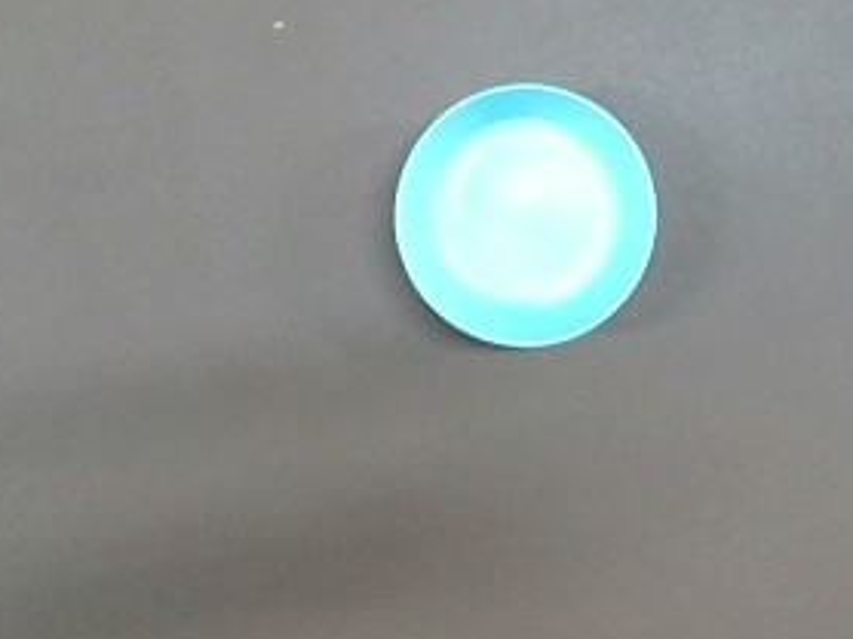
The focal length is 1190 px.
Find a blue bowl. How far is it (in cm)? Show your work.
Pixel: (526, 222)
Edges: (526, 84), (526, 345)
Span in the image = 345 - 84 = 261 px
Actual span ≈ 12.4 cm
Depth = focal length * actual span / span in the image = 1190 * 12.4 / 261 = 56.5 cm
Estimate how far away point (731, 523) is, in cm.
60.2
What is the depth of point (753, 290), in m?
0.59
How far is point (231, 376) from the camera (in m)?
0.60
